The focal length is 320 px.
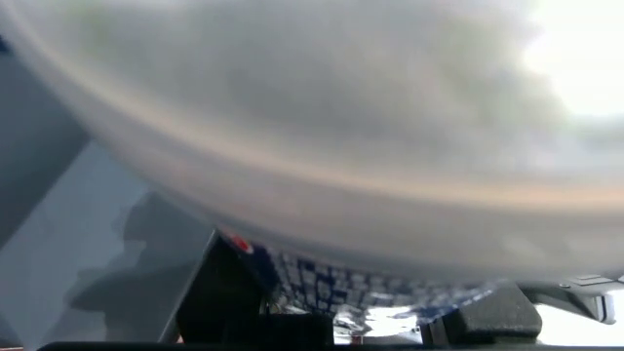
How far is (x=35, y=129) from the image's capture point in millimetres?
225

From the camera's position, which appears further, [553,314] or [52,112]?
[553,314]

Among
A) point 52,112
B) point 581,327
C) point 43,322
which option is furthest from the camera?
point 581,327

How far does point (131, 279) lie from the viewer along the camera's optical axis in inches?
7.88

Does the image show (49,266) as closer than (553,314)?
Yes

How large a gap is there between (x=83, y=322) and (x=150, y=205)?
0.078m

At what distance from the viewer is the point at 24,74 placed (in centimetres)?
23.9

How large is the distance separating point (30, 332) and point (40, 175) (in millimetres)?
99

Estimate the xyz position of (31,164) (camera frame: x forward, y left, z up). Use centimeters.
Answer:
(21.5, 19.1, 1.1)

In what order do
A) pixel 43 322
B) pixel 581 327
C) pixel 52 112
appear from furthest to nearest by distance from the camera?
pixel 581 327 > pixel 52 112 > pixel 43 322

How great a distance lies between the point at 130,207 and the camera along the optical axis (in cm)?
21.8

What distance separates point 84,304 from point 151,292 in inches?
1.45

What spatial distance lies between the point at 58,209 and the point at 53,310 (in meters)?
0.064

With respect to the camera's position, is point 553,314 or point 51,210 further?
point 553,314

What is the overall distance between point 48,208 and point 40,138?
0.179 feet

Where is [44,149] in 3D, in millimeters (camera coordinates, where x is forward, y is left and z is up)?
(221, 187, 21)

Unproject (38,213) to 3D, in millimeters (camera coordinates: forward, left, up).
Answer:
(203, 176, -21)

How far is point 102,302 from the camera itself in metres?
0.191

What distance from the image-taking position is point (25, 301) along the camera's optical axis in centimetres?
18.2

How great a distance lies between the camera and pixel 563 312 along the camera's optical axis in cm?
34.3

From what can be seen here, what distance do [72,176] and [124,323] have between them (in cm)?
10.6

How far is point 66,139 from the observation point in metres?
0.227

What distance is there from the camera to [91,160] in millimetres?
225
